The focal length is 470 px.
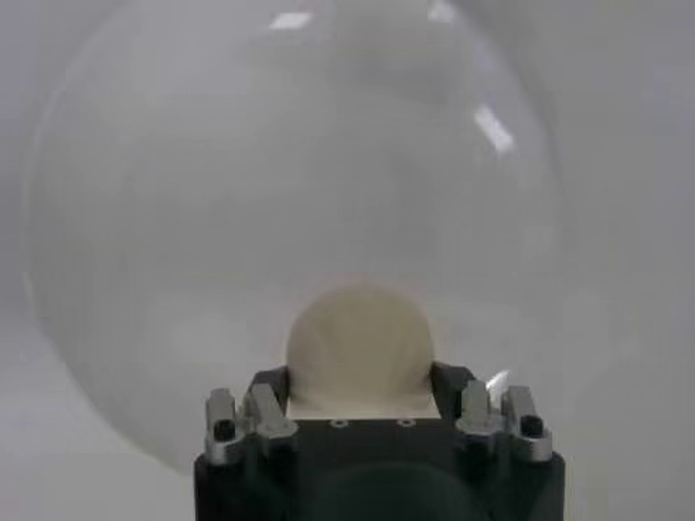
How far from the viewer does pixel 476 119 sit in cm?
31.0

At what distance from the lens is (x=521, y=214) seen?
33.2 cm

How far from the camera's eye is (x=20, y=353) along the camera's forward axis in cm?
27.1

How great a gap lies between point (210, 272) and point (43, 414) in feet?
0.428

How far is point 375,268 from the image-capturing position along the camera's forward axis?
31.3 centimetres

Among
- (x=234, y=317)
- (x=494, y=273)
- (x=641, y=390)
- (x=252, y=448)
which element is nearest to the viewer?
(x=252, y=448)

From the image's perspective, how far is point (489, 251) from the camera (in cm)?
33.0

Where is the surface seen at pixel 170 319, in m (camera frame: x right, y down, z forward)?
(-0.109, 0.036, 0.286)

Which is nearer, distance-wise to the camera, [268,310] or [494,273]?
[268,310]

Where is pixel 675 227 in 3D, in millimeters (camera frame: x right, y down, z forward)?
(259, -26, 370)

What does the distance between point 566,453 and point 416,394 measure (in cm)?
22.0

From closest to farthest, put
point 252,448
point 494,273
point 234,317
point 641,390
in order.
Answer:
1. point 252,448
2. point 234,317
3. point 494,273
4. point 641,390

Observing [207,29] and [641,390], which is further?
[641,390]

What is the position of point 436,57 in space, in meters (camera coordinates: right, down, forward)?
(0.056, -0.127, 0.295)

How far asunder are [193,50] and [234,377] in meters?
0.197

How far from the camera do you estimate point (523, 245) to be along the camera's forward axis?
335 millimetres

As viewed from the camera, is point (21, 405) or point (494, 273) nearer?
point (21, 405)

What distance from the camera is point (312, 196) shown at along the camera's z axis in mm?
298

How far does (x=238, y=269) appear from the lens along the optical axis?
0.293 m

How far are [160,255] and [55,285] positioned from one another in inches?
2.34

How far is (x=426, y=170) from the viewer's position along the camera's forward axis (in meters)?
0.313

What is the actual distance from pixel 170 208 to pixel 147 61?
82 millimetres
